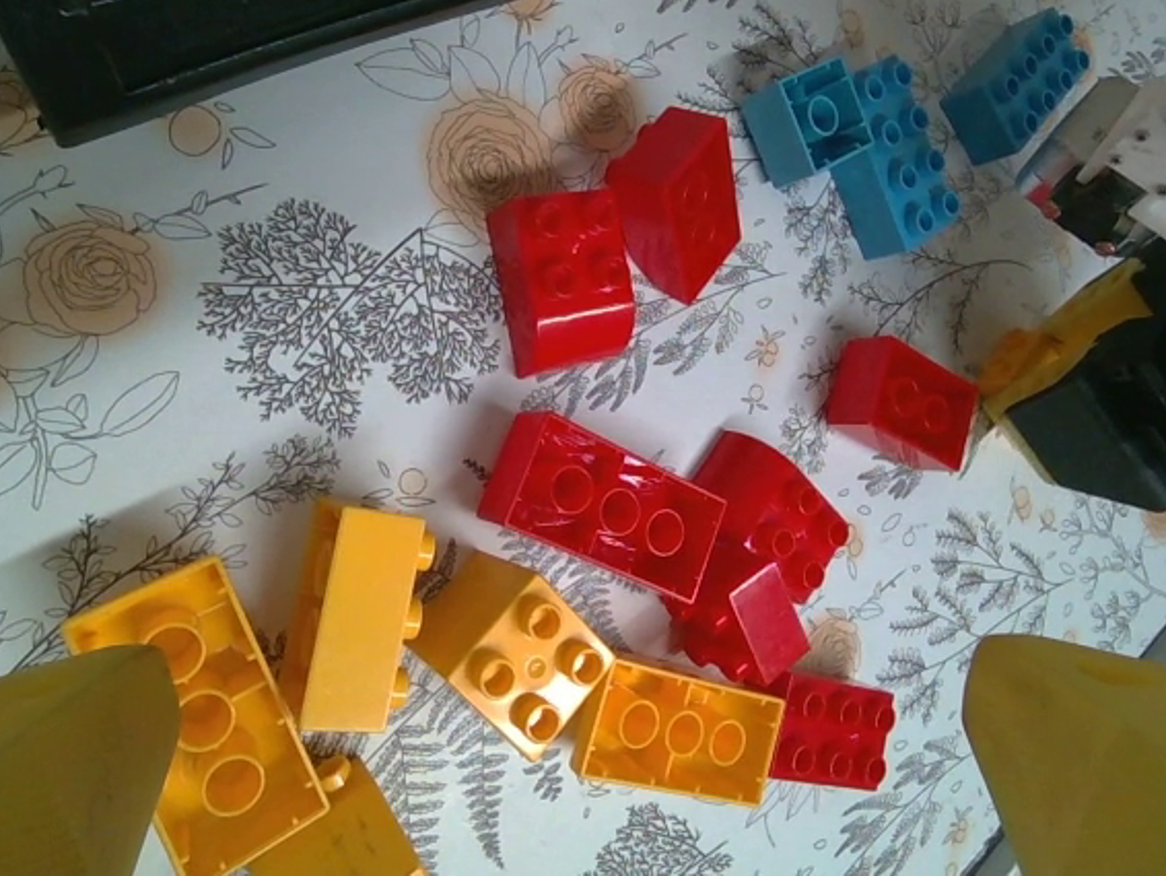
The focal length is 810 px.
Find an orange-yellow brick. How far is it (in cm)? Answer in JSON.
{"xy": [355, 613], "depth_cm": 17.4}
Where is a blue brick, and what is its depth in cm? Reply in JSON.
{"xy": [1006, 97], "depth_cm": 30.1}
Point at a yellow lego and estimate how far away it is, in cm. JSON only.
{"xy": [501, 637], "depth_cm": 18.1}
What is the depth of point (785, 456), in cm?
27.3
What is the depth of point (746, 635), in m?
0.223
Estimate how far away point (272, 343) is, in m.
0.199
